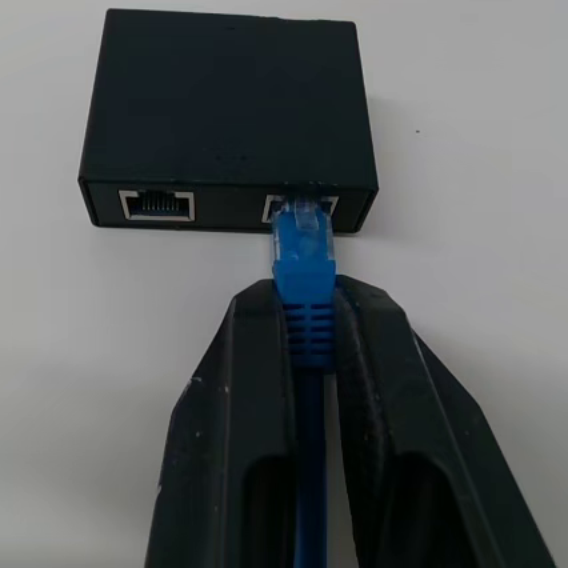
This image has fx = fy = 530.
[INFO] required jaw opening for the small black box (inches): 2.2
